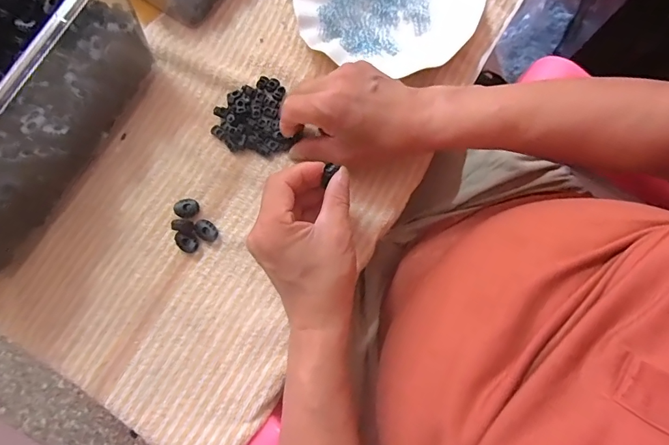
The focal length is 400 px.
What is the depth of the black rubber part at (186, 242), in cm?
37.7
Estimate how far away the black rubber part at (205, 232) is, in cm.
37.7
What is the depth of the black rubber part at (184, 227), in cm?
37.7
